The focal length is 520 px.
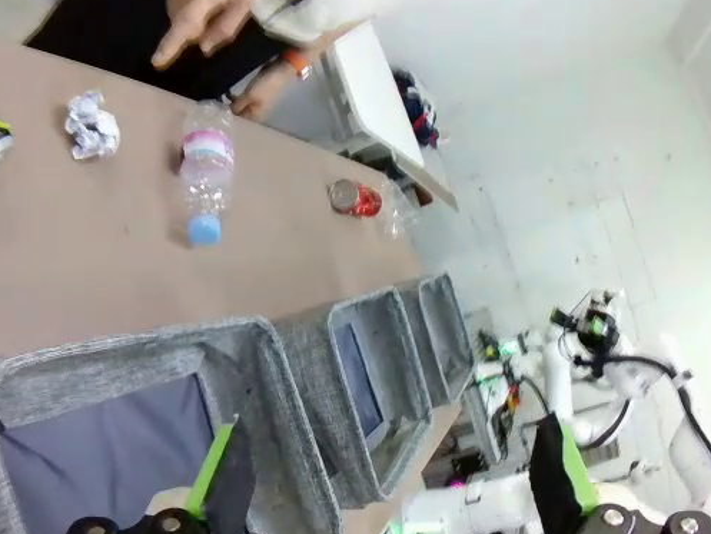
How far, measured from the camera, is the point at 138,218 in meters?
0.442

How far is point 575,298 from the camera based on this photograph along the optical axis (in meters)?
3.408

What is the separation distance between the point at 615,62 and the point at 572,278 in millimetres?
1674

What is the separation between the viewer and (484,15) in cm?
256.3

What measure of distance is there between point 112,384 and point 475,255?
349.9 cm

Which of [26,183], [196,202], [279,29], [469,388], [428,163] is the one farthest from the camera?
[428,163]

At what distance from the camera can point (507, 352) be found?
7.928 feet

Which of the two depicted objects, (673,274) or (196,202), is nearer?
(196,202)

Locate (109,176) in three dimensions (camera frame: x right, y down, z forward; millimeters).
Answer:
(-219, -82, 422)

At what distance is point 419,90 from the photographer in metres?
2.660

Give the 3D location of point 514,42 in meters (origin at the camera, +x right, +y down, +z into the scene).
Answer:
(0.975, -1.406, 2.917)

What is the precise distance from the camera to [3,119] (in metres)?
0.325

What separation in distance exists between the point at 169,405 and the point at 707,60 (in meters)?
3.695

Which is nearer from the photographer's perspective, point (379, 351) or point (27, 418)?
point (27, 418)

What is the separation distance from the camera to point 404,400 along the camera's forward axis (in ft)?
2.522

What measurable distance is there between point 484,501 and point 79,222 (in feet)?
2.976

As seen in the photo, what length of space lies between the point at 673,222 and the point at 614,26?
141.6cm

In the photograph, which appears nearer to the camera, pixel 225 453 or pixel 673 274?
pixel 225 453

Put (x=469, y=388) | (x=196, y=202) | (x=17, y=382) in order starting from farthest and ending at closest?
(x=469, y=388) > (x=196, y=202) > (x=17, y=382)

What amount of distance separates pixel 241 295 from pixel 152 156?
0.176 metres

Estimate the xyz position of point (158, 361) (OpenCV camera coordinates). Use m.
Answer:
(-0.160, 0.075, 0.392)

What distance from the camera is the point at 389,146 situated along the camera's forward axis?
143.5cm

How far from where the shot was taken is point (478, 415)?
6.535 feet
